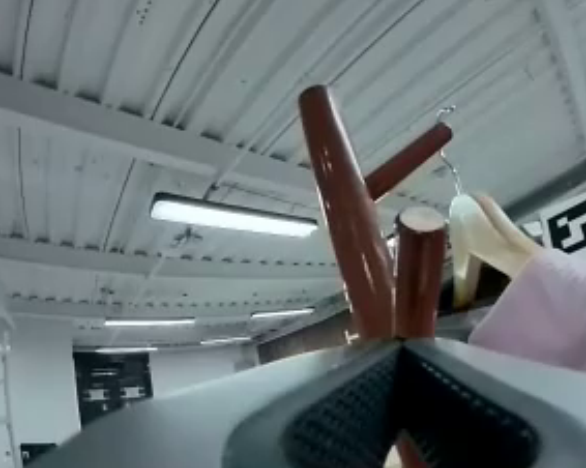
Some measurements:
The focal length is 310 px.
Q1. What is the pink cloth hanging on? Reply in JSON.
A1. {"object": "pink cloth", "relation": "on", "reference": "hanger"}

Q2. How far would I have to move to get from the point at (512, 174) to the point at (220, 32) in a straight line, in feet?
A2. 10.9

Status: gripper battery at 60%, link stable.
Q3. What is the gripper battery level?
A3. The gripper battery is at 60%.

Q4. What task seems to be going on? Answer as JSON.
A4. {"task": "handling clothes at a coat rack"}

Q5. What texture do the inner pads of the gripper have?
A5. Black, bumpy grid texture

